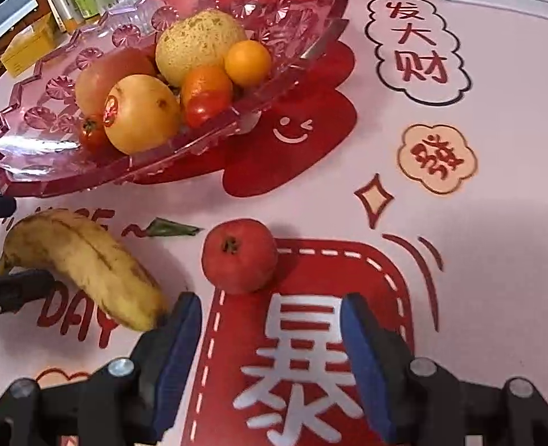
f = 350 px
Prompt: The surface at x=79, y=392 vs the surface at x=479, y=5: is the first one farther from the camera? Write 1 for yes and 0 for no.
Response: 0

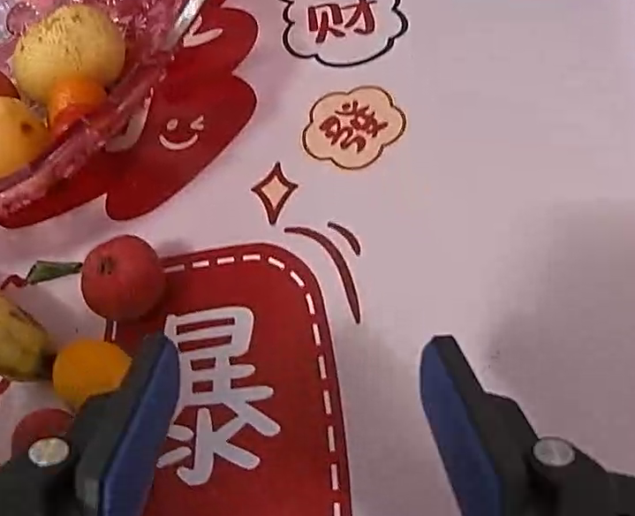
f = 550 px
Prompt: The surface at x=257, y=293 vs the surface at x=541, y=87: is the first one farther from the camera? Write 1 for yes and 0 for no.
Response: 0

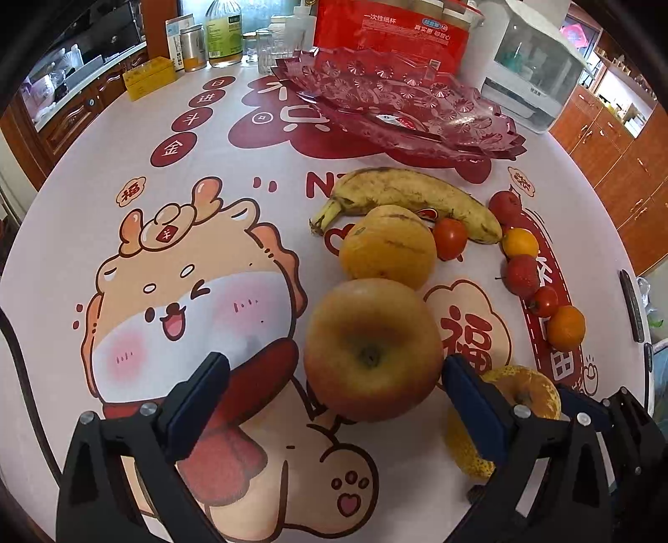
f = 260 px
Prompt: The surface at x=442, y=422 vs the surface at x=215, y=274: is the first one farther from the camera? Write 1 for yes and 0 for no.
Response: 0

